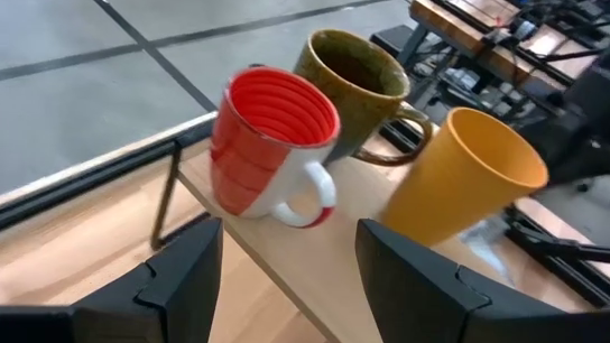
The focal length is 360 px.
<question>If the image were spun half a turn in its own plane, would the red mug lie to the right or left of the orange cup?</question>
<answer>right</answer>
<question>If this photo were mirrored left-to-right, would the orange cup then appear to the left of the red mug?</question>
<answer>yes</answer>
